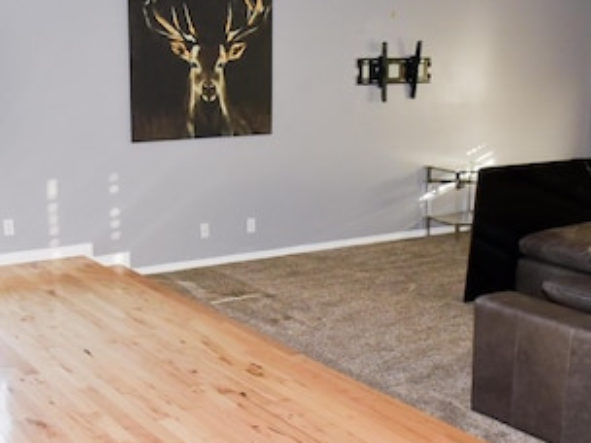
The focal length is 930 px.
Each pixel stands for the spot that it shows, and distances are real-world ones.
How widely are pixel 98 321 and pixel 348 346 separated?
1380 mm

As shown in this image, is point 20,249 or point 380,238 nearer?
point 20,249

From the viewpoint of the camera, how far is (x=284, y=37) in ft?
23.2

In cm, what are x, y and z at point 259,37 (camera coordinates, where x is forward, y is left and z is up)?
(693, 27, 134)

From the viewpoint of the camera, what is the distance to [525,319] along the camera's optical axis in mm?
3871

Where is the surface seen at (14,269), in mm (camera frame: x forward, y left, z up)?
(6024, 1863, -312)

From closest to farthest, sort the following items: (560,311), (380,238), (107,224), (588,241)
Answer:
(560,311)
(588,241)
(107,224)
(380,238)

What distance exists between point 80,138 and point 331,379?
122 inches

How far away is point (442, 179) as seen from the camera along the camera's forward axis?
323 inches

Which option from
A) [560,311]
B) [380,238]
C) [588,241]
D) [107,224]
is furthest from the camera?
[380,238]

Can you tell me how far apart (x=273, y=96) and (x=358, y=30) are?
93 cm

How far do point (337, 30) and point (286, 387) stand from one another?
4073mm

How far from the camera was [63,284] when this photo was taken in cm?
562

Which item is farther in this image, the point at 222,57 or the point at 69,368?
the point at 222,57

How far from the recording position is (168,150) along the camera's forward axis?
6.69 m

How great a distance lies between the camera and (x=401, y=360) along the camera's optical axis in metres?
4.91

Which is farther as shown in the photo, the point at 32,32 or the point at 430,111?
the point at 430,111

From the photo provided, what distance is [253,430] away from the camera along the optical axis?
3466 millimetres

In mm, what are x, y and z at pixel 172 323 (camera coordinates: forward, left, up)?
(4803, 647, -534)

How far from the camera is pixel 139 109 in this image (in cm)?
649

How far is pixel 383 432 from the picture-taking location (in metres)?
3.44

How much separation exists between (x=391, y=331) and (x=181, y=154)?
223 cm

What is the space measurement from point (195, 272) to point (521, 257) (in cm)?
232
